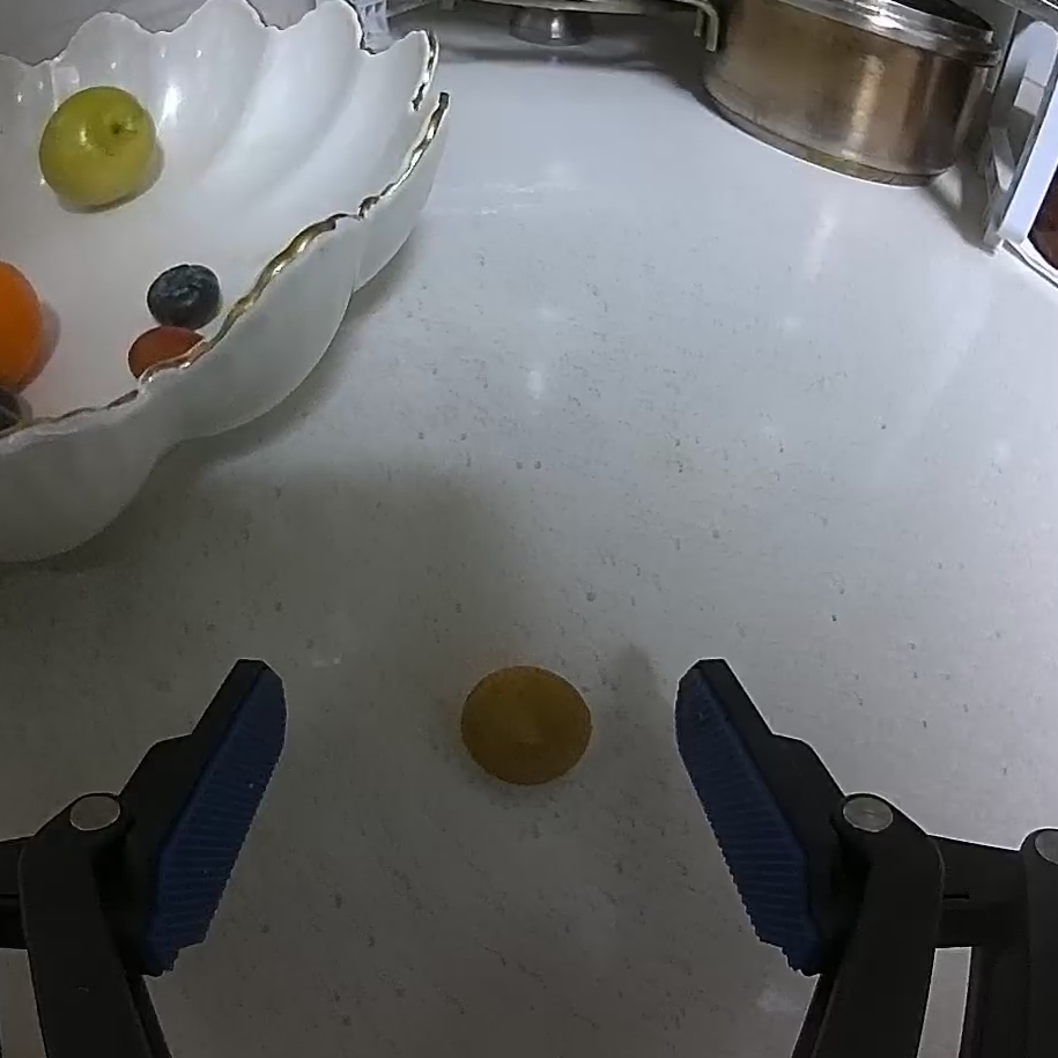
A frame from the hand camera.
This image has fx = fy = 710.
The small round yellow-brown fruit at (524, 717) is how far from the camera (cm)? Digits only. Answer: 11.8
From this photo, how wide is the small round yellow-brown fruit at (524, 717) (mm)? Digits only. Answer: 23
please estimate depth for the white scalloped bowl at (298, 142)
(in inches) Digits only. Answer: 9.2
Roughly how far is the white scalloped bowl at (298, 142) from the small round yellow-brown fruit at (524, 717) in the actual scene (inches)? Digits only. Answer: 8.3
